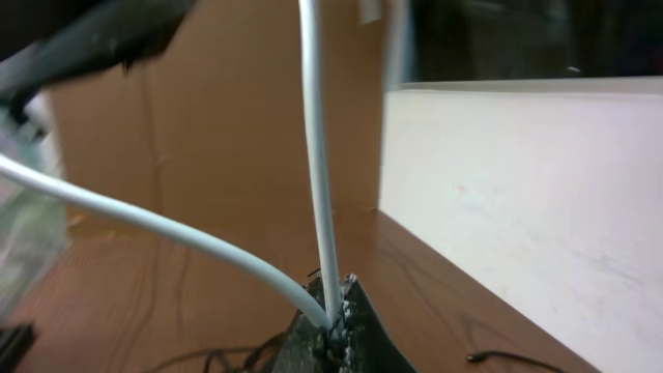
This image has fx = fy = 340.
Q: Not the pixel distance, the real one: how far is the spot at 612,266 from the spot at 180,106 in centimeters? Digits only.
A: 85.2
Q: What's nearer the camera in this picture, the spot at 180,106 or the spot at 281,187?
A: spot at 180,106
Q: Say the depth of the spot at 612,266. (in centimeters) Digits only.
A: 42.2
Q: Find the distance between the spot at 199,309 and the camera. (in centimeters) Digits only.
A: 55.3
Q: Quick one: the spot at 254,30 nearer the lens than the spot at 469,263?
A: No
